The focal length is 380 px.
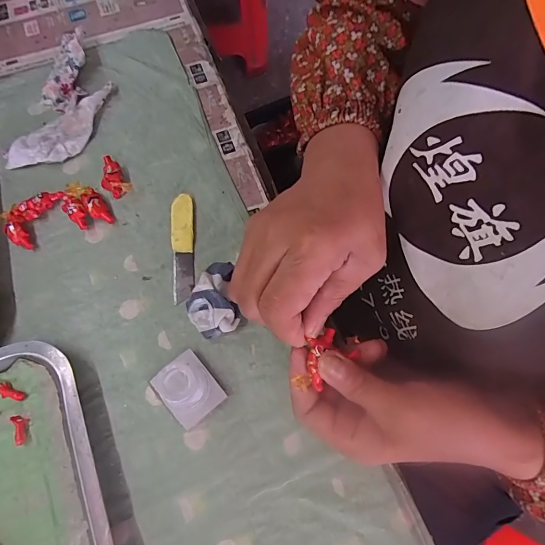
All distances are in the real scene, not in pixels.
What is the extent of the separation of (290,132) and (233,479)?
1126 mm

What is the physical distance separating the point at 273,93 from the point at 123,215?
1184 millimetres

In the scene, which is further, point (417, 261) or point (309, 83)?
point (309, 83)

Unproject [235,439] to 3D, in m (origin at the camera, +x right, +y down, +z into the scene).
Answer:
(-0.029, 0.130, 0.291)

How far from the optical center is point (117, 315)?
326 mm

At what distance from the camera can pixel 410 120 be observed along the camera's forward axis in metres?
0.246

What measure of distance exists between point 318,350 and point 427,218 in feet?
0.375

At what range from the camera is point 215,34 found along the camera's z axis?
1215 mm

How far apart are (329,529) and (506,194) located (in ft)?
0.819

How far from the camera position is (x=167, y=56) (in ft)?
1.423

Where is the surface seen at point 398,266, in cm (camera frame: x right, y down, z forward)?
(9.3, -0.3, 28.9)

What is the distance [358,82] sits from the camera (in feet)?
0.912

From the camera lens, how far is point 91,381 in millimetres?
304

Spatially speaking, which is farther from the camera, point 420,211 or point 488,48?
point 420,211

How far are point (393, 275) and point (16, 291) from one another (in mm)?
321

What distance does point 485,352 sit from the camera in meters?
0.240

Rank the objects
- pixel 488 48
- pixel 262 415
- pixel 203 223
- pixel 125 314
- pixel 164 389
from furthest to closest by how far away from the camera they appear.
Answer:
pixel 203 223, pixel 125 314, pixel 262 415, pixel 164 389, pixel 488 48

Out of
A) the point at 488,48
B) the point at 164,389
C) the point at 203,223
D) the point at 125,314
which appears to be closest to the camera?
the point at 488,48

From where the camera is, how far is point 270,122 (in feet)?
4.115

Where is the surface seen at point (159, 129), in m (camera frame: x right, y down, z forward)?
(-0.116, -0.146, 0.400)

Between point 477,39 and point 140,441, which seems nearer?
point 477,39

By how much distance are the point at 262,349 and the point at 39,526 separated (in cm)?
20.6

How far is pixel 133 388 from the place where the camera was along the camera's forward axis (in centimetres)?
30.3
